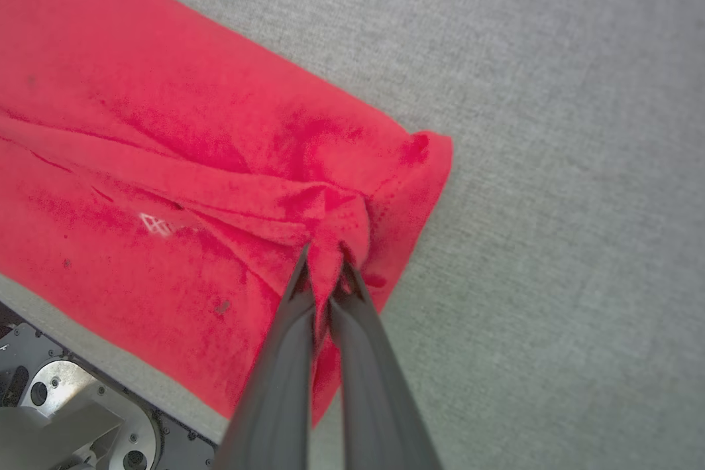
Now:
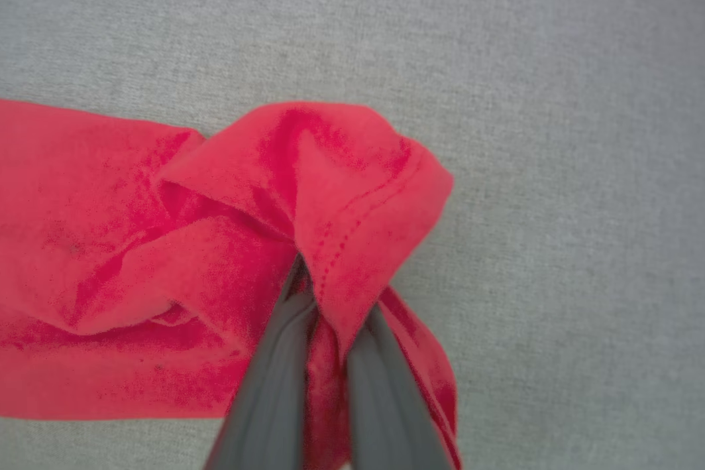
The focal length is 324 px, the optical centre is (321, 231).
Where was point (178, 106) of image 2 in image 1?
[461, 18]
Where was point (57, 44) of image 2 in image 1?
out of view
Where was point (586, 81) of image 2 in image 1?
out of view
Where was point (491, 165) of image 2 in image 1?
out of view
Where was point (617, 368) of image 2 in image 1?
out of view
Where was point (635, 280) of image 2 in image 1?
out of view
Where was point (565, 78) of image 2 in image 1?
out of view
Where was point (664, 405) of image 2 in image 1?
out of view
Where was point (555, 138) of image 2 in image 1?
out of view
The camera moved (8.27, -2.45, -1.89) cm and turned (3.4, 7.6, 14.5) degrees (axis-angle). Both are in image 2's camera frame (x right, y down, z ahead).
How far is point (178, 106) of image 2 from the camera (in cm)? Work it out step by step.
In image 1: (461, 18)
Lens distortion: small
Without the rotation = (461, 18) rotated by (-3.4, -7.6, -14.5) degrees = (359, 31)
Parallax in x = 359 − 178 = 181 px
Pixels from centre = 359 − 321 = 38 px
Depth = (focal length × move right − pixels from centre × move ahead) ÷ parallax = (324 × 8.27 − 38 × (-1.89)) ÷ 181 = (2679.48 − (-71.82)) ÷ 181 = 2751.3 ÷ 181 = 15.2 cm
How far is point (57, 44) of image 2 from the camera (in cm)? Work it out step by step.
In image 1: out of view, so can't triangulate
Depth ≈ 15.6 cm
